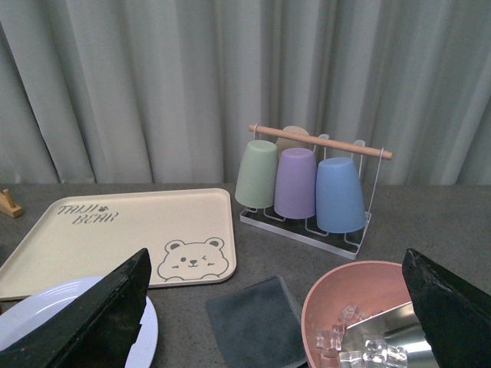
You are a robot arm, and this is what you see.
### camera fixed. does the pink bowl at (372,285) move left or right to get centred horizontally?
Left

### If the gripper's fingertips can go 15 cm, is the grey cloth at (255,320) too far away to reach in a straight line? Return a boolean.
True

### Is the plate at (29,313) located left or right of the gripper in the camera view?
Left

